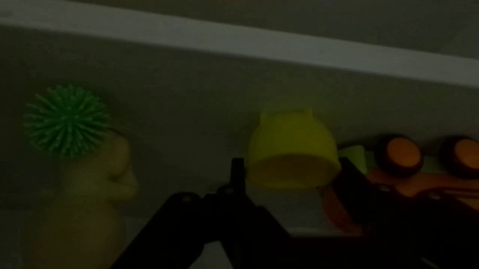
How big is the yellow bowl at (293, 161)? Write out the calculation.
Physical size ≈ 4.9 cm
Edges: (248, 153), (335, 146)
Size in pixels = √((335 − 248)² + (153 − 146)²) = 87 px
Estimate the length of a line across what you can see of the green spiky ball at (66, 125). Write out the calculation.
Physical size ≈ 3.6 cm
Edges: (66, 86), (66, 157)
Size in pixels = 157 − 86 = 71 px
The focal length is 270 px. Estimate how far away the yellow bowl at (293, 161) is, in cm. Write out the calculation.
Distance from the camera = focal length × physical size ÷ size in pixels = 270 × 4.9 ÷ 87 = 15.2 cm
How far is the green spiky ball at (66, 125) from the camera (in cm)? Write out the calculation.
Distance from the camera = focal length × physical size ÷ size in pixels = 270 × 3.6 ÷ 71 = 13.7 cm
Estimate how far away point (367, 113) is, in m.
0.164
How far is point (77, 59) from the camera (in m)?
0.130
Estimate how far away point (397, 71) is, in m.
0.140
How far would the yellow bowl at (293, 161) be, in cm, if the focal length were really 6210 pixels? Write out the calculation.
Distance from the camera = focal length × physical size ÷ size in pixels = 6210 × 4.9 ÷ 87 = 349.8 cm
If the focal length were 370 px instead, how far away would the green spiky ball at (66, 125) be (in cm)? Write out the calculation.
Distance from the camera = focal length × physical size ÷ size in pixels = 370 × 3.6 ÷ 71 = 18.8 cm
